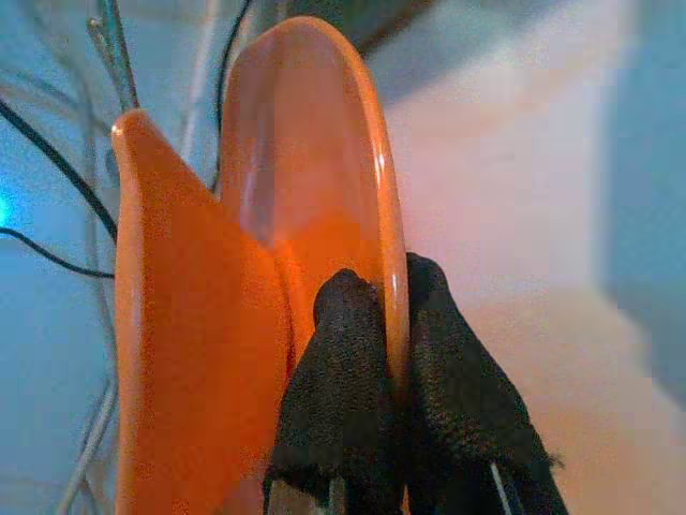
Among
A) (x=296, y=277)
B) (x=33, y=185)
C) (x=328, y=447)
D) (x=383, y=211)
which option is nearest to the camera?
(x=328, y=447)

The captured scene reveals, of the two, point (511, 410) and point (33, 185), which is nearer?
point (511, 410)

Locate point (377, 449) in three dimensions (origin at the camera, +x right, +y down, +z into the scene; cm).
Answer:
(0.4, 2.6, 5.8)

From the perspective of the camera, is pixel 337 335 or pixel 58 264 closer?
pixel 337 335

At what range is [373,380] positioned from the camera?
0.06 m

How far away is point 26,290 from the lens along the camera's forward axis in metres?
0.33

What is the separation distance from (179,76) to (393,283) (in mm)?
395

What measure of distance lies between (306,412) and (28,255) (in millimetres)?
361

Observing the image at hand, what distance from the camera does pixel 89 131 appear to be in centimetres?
35.9

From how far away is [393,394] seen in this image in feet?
0.22

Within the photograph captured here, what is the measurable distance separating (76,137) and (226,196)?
0.22m

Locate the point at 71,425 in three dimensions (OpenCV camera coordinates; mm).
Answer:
(-223, 135, 350)

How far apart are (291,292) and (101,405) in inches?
10.90

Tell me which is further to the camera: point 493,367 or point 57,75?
point 57,75

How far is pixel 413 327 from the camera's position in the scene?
2.79 inches

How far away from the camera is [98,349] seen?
0.36m

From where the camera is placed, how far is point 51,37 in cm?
34.6

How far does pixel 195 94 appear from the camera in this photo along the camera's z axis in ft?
1.29

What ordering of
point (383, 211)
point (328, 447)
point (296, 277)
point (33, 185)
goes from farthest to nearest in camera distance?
point (33, 185) → point (296, 277) → point (383, 211) → point (328, 447)

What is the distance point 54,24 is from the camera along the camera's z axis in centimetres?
34.7

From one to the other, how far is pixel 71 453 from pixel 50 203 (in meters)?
0.20

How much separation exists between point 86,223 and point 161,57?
16.3 cm

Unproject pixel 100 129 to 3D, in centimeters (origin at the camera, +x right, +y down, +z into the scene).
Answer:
(-20.8, -10.9, 36.5)
